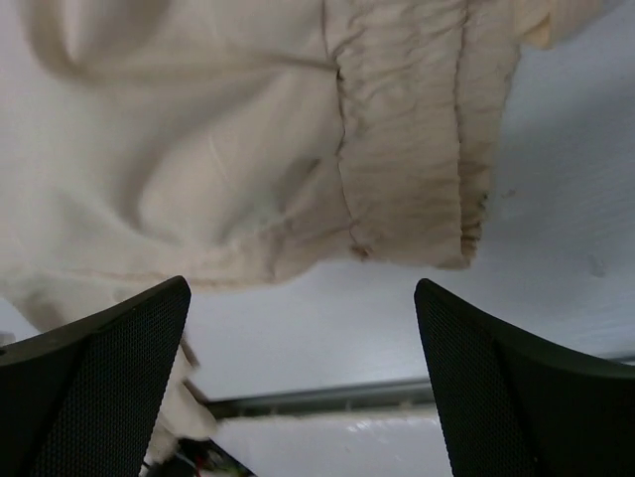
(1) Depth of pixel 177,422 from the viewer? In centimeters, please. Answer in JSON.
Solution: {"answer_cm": 41}
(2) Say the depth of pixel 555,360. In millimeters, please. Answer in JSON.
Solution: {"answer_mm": 75}
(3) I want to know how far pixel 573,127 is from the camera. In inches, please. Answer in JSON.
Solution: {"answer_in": 5}
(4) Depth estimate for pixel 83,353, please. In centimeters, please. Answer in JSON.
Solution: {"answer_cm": 8}
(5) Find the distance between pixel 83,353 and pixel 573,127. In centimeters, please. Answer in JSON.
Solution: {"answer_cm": 16}
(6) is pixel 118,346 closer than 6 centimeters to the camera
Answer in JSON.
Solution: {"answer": false}
